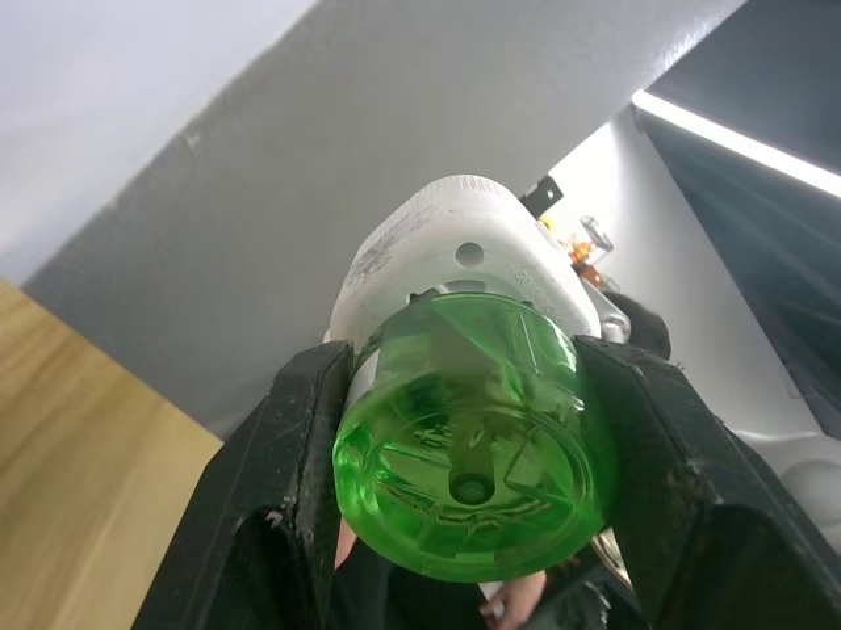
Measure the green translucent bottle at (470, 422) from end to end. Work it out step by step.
Actual size ≈ 4.8 cm
Edge pixels: (459, 294), (485, 580)
Size in the image = sqrt((485 - 459)^2 + (580 - 294)^2) = 287 px
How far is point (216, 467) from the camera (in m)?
0.065
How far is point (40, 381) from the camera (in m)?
0.392
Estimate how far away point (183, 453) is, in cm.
46.7
